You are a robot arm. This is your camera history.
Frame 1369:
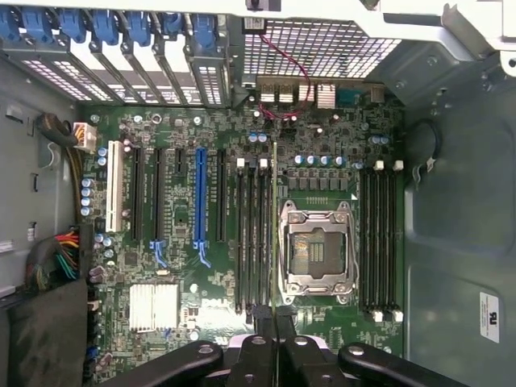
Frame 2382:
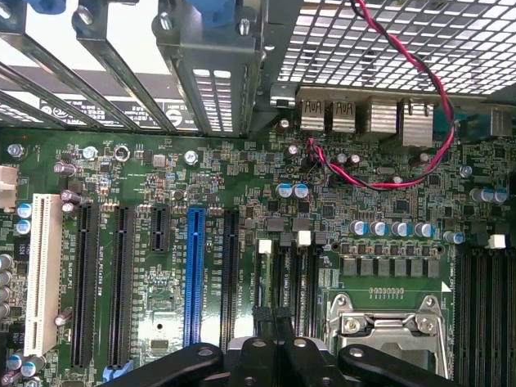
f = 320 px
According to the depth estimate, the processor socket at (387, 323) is 0.190 metres from the camera.
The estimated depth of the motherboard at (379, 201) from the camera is 0.199 metres.
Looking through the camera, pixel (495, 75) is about 0.143 metres away.
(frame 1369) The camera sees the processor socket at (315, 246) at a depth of 0.319 metres.
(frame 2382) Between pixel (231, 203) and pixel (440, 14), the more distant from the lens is pixel (231, 203).
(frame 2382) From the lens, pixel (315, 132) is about 0.189 metres away.
